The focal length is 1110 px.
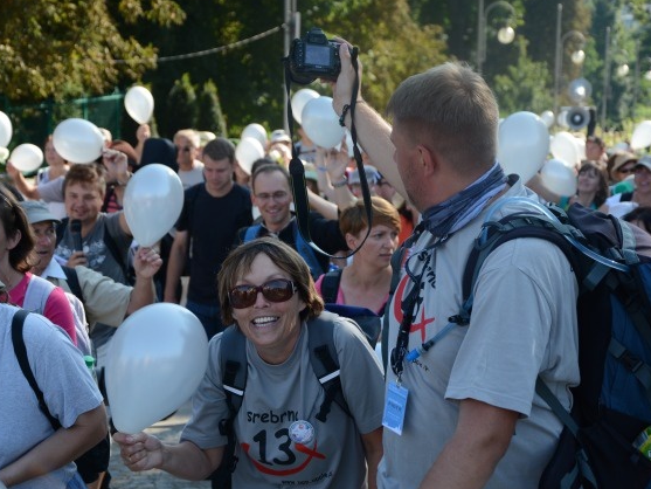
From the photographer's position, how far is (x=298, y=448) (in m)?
3.56

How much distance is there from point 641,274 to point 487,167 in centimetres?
43

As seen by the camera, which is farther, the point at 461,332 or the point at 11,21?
the point at 11,21

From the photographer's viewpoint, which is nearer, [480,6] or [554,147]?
[554,147]

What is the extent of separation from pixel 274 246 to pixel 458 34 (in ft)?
189

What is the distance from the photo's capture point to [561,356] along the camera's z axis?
2410mm

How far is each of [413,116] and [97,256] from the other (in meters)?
4.22

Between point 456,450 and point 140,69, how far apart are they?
24.6m

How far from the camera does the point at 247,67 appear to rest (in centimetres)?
3598

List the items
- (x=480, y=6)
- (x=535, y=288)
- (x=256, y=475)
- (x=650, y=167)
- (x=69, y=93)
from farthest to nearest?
(x=480, y=6) > (x=69, y=93) > (x=650, y=167) > (x=256, y=475) > (x=535, y=288)

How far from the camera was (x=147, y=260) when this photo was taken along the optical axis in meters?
4.98

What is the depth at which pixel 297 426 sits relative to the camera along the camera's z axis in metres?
3.55

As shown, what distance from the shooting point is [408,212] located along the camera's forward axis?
796 centimetres

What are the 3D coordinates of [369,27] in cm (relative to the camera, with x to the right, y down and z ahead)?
(168, -821, 4215)

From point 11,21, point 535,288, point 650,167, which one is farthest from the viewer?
point 11,21

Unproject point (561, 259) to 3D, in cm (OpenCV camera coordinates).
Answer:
(51, 3, 239)

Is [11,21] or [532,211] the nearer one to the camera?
[532,211]

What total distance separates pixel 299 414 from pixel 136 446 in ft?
2.05

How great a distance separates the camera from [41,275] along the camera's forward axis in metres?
4.92

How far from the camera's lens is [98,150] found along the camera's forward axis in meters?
9.51

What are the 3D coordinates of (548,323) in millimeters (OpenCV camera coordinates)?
(471, 167, 2355)

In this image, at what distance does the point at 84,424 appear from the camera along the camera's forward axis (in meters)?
3.27

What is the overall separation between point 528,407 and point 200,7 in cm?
3216
